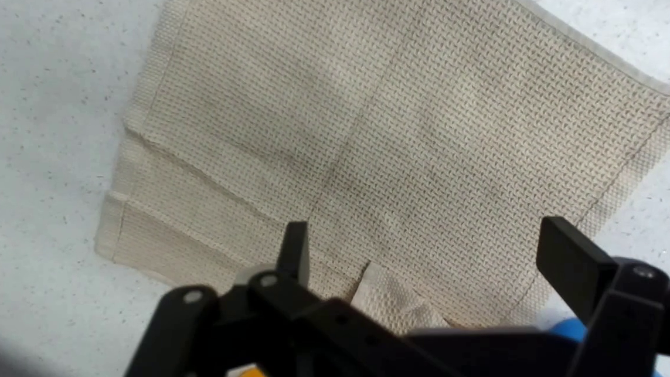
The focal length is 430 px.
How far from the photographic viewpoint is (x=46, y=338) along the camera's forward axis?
0.42 metres

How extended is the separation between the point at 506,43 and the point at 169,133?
0.25 m

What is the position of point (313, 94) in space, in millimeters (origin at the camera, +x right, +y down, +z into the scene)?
(-15, -67, 306)

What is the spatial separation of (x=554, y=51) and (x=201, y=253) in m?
0.31

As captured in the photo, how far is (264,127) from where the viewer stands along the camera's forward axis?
12.61 inches

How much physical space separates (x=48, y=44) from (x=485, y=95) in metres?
0.32

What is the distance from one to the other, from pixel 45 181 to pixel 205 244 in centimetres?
14.6

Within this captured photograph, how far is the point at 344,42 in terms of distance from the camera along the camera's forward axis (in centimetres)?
29.1

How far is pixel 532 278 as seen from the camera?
32.4 cm

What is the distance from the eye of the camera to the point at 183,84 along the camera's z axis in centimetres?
31.9

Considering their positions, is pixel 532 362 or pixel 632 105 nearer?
pixel 532 362

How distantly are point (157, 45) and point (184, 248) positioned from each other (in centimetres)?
16.3

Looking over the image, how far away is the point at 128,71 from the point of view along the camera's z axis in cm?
32.6

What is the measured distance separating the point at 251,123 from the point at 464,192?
0.543ft

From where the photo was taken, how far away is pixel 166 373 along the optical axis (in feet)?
0.27

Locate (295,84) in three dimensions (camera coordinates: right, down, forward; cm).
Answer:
(-2.8, -7.5, 30.7)

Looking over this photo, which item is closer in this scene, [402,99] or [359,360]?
[359,360]

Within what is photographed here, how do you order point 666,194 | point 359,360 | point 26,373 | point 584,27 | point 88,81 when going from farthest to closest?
point 26,373, point 88,81, point 666,194, point 584,27, point 359,360

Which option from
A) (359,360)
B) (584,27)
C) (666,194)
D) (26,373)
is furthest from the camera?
(26,373)

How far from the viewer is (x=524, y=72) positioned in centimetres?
28.2

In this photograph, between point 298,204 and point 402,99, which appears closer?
point 402,99

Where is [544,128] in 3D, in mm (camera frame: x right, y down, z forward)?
(144, -41, 291)

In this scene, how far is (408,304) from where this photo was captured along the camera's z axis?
33.0 centimetres
